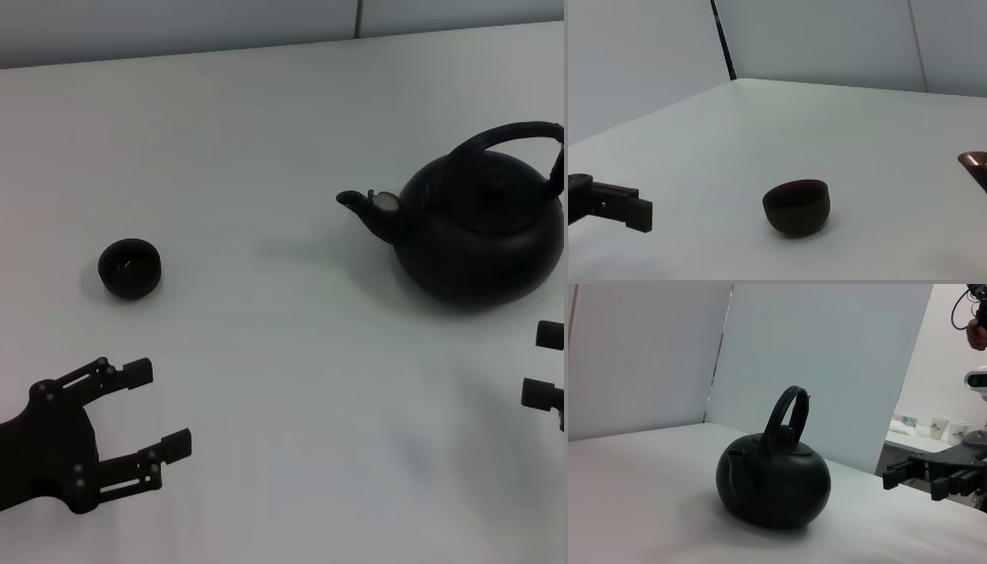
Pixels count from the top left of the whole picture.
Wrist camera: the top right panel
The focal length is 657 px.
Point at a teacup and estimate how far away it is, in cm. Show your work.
Pixel: (795, 207)
Edges: (764, 209), (829, 209)
Apparent span = 829 - 764 = 65 px
Physical span ~ 4.9 cm
Depth = focal length * physical span / apparent span = 657 * 4.9 / 65 = 49.5 cm
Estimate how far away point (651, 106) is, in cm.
100.1
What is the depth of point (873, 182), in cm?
56.1
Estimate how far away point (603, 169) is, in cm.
78.6
